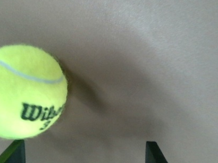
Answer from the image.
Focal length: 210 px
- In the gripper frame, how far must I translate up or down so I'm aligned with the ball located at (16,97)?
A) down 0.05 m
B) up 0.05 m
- B) up 0.05 m
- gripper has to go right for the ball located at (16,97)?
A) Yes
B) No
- B) No
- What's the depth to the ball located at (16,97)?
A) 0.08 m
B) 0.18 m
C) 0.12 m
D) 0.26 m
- C) 0.12 m
